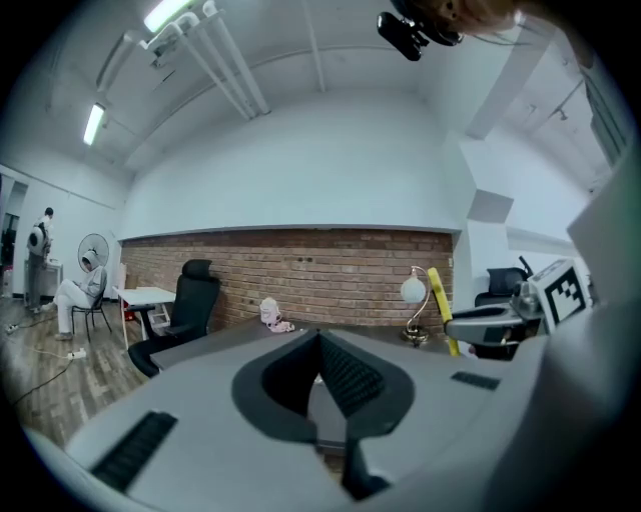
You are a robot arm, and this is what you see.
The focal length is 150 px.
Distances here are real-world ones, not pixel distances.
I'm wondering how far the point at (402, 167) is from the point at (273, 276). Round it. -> roughly 125 centimetres
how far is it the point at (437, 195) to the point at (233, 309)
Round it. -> roughly 179 centimetres
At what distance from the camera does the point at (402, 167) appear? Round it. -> roughly 93 centimetres
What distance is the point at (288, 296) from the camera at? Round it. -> roughly 107 centimetres
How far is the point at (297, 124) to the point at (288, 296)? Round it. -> roughly 154 centimetres
